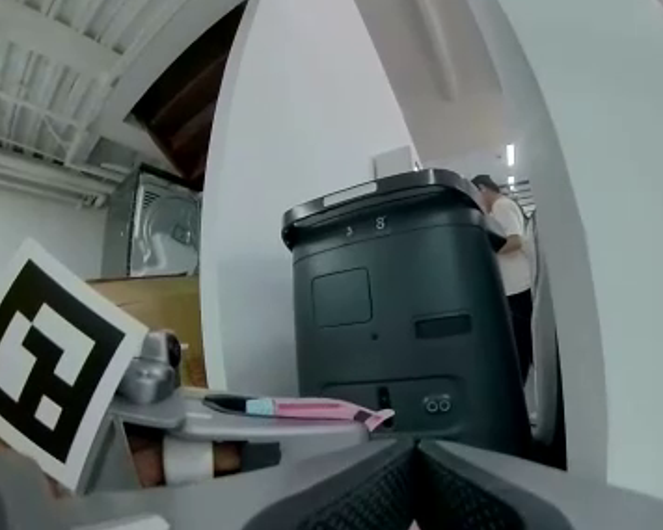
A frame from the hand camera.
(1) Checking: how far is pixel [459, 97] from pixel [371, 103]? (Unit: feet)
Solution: 12.7
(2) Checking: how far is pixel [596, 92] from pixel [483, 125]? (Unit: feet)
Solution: 20.0
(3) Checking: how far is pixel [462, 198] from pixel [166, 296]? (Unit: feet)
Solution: 2.9
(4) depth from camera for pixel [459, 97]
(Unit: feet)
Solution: 15.5
